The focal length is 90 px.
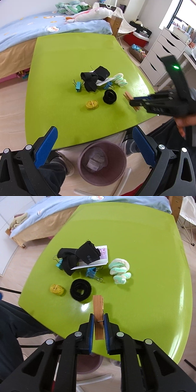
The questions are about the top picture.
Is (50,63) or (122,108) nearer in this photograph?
(122,108)

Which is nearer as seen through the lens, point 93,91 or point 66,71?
point 93,91

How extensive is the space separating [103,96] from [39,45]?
40.7 cm

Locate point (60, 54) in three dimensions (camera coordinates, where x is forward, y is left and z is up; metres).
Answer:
(0.317, 0.147, 0.173)

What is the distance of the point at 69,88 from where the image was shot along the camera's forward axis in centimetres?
24.5

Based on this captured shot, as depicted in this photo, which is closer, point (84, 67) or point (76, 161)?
point (84, 67)

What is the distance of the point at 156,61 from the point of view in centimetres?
86.3

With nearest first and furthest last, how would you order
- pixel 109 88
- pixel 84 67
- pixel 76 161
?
pixel 109 88
pixel 84 67
pixel 76 161

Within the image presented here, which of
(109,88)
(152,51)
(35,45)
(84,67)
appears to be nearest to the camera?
(109,88)

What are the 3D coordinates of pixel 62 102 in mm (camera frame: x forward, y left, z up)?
(219, 88, -11)

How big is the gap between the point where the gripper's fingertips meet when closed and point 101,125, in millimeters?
87

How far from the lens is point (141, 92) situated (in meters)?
0.310

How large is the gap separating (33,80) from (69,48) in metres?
0.216

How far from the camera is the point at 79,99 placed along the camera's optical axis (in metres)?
0.235

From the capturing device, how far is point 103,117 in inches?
8.80

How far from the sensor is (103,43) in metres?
0.446

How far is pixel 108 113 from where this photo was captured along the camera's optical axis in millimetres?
233

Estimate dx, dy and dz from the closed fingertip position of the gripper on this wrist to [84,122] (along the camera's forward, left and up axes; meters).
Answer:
(0.078, 0.026, -0.015)

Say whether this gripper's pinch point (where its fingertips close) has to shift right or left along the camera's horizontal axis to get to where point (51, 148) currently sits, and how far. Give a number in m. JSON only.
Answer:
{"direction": "left", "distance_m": 0.048}

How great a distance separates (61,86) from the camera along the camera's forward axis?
244 mm

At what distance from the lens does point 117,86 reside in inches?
11.45

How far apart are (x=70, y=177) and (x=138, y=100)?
21.88 inches

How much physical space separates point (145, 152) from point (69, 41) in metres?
0.493

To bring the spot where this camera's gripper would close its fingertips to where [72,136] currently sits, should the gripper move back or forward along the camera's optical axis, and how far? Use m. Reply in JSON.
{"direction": "forward", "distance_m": 0.055}

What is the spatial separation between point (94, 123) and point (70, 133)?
0.197 ft

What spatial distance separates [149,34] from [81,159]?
197.9 centimetres

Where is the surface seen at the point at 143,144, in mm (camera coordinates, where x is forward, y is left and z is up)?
(79, -47, -47)
